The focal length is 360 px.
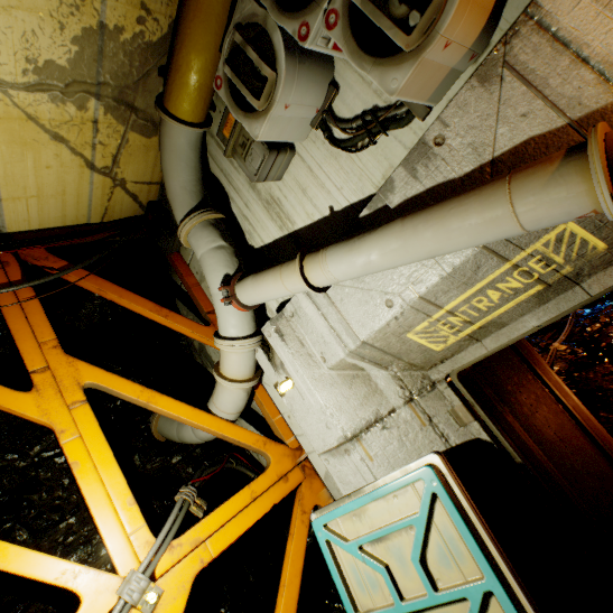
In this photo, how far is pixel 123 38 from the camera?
3.73 m

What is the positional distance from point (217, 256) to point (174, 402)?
6.57 ft

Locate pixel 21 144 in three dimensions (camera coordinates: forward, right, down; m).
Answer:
(3.93, -3.24, -1.84)

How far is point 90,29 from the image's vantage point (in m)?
3.49

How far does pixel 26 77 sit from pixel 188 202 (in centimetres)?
190

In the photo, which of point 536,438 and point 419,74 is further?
point 536,438

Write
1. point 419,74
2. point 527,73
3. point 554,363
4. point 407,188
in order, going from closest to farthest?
point 527,73
point 419,74
point 407,188
point 554,363

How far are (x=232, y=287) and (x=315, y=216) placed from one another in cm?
123

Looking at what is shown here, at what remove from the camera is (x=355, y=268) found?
2909mm

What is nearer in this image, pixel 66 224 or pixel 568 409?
pixel 568 409

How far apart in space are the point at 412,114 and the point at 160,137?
9.52ft

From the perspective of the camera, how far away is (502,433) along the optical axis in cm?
352

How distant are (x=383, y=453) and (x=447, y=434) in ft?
2.15

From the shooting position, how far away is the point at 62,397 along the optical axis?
397cm

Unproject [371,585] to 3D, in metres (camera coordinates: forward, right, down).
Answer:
(3.35, 0.60, 2.61)

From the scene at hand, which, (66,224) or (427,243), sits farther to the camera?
(66,224)

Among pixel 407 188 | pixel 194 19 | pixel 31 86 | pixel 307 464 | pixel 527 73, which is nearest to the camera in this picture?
pixel 527 73

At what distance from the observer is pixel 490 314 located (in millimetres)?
2995

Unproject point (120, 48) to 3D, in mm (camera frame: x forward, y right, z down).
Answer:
(3785, -2002, -2761)

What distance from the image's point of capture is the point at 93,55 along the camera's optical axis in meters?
3.68

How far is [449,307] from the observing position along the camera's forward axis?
2.99 metres

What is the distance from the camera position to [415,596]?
3.10 metres

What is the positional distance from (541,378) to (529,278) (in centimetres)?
242
